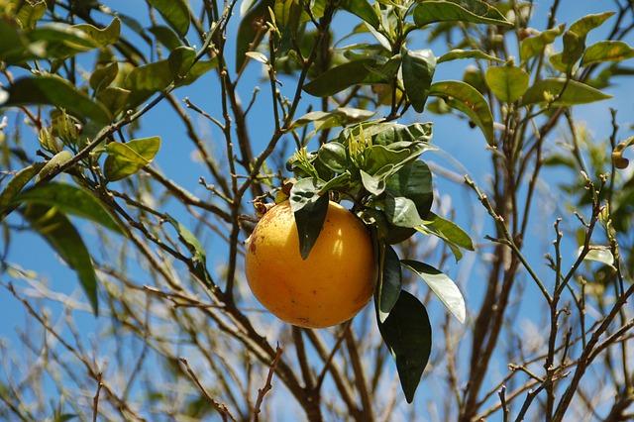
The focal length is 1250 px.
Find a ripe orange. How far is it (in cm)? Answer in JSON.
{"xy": [312, 275], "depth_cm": 75.8}
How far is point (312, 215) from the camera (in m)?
0.741
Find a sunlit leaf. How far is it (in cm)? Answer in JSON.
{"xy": [65, 245], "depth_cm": 62.0}
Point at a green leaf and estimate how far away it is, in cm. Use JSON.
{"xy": [408, 340], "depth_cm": 77.1}
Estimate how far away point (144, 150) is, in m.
0.839
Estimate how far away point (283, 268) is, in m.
0.761
